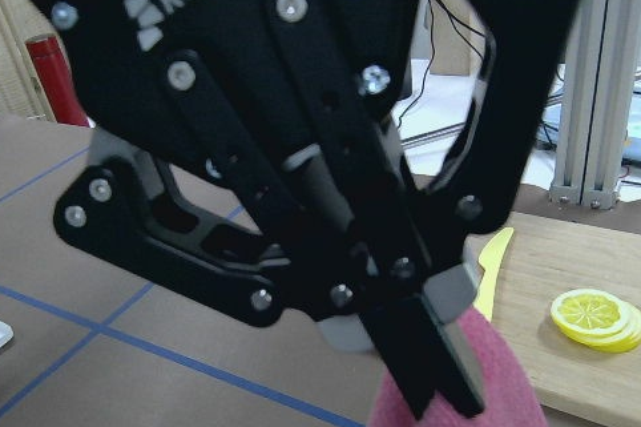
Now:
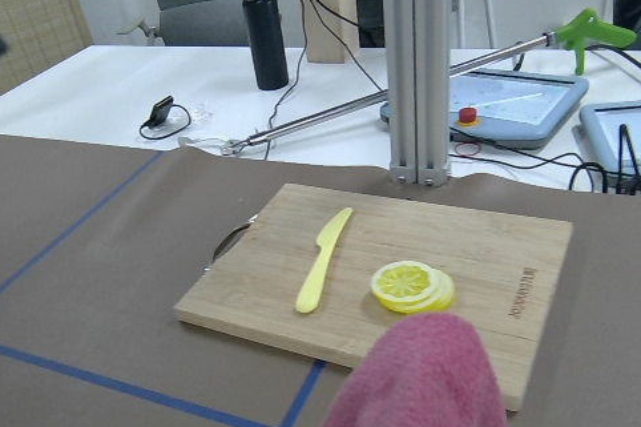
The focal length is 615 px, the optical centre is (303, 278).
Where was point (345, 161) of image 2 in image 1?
hidden
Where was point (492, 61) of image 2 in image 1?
[639, 80]
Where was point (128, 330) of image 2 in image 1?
[281, 339]
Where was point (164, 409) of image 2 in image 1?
[327, 426]
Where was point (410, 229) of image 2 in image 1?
[582, 254]
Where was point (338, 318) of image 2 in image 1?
[513, 345]
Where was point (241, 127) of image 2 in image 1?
hidden
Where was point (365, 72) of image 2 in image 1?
hidden
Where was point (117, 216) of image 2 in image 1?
hidden
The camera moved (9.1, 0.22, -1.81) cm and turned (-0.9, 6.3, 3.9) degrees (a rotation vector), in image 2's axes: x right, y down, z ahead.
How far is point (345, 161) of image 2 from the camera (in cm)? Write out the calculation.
Match in image 1: hidden, so can't triangulate
Depth by eye: about 102.1 cm
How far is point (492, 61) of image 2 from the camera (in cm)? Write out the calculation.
Match in image 1: (639, 80)
Lens distortion: small
Corrected for the turn = (639, 80) rotated by (0.9, -6.3, -3.9) degrees = (544, 60)
Disparity in x = 544 - 492 = 52 px
Pixels from centre = 544 - 303 = 241 px
Depth = (focal length * move right - pixels from centre * move ahead) / disparity = (615 * 9.1 - 241 * (-1.81)) / 52 = (5596.5 - (-436.21)) / 52 = 6032.71 / 52 = 116.0 cm
